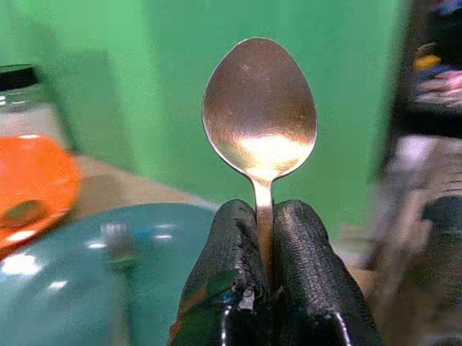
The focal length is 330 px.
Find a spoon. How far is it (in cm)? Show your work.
Position in the image: (260, 112)
Edges: (231, 166), (316, 129)
Apparent size = √((316 − 231)² + (166 − 129)²) = 93 px
Actual size ≈ 3.5 cm
Depth = focal length × actual size / apparent size = 330 × 3.5 / 93 = 12.4 cm
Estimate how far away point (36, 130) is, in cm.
50.8
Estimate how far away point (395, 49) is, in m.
0.210
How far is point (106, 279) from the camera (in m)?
0.285
